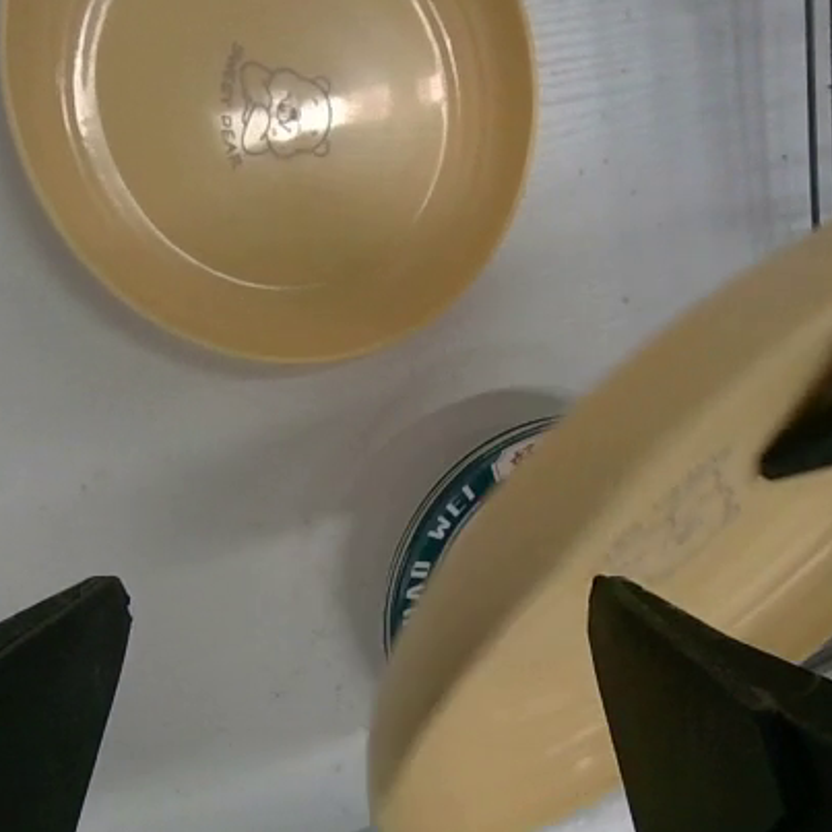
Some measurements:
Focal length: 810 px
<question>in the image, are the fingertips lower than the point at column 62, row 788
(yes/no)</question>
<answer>No.</answer>
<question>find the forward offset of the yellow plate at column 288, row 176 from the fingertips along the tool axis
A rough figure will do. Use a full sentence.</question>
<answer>The remaining forward travel before the fingers are even with the yellow plate at column 288, row 176 is 0.22 m.</answer>
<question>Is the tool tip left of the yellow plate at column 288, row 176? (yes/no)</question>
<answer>No</answer>
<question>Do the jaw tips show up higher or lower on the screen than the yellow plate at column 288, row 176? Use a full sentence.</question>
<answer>In the photo, the jaw tips appear lower than the yellow plate at column 288, row 176.</answer>
